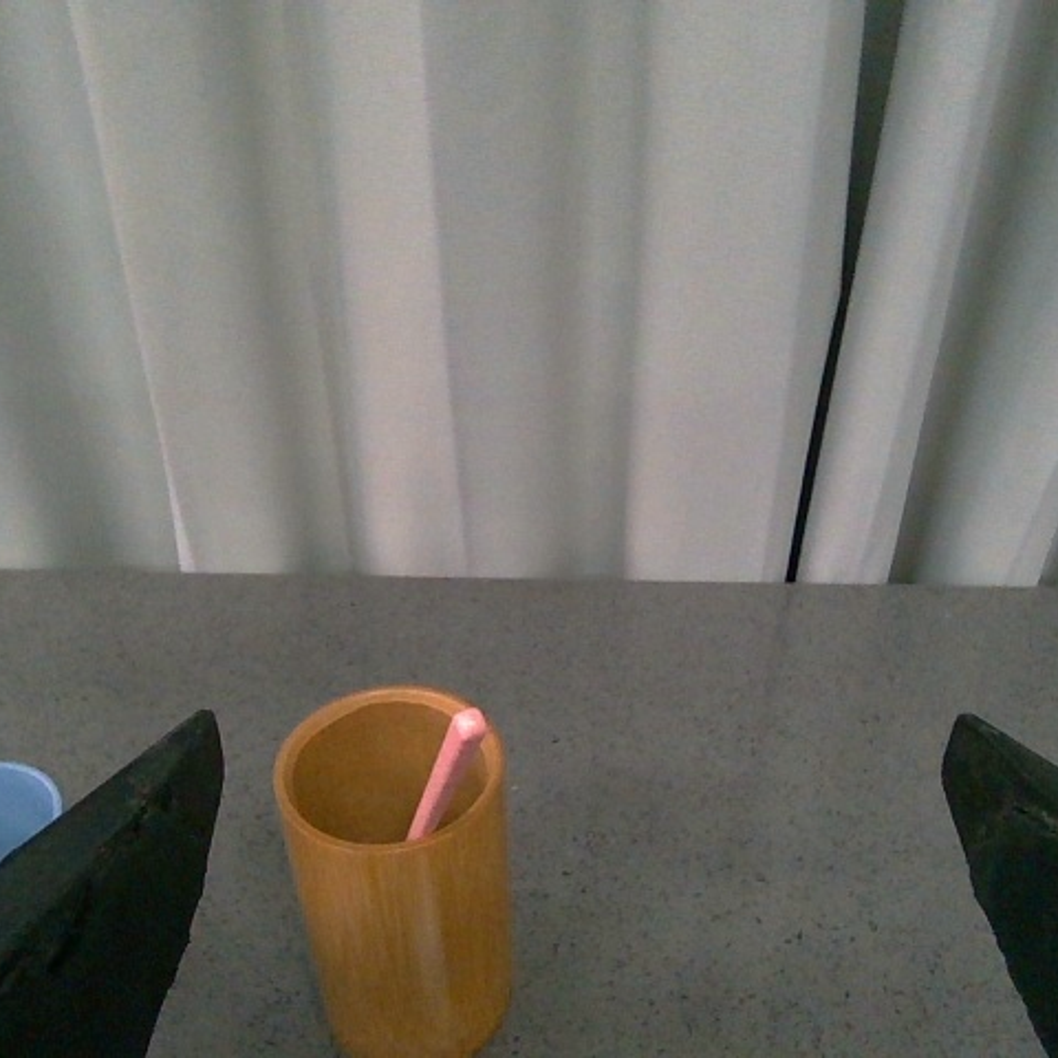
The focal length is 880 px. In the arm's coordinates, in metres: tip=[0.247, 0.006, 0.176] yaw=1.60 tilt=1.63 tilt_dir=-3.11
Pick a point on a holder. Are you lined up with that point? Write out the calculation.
Holder: pixel (395, 929)
Spot straight below the gripper: below the image
Offset right in the image ≈ -0.047 m
Offset up in the image ≈ 0.119 m
Image right, in the arm's axes = (cos(yaw), sin(yaw)) = (cos(1.60), sin(1.60)) = (-0.029, 1.000)
Image up, in the arm's axes = (-sin(yaw), cos(yaw)) = (-1.000, -0.029)
Move = offset right · image right + offset up · image up = -0.047 · (-0.029, 1.000) + 0.119 · (-1.000, -0.029) = (-0.118, -0.050) m
Goal = tip + move = (0.247, 0.006) + (-0.118, -0.050) = (0.129, -0.044) m
Distance to move = √((-0.118)² + (-0.050)²) = 0.128 m
Lined up (within 0.02 m)? 0.128 ≥ 0.02, so no
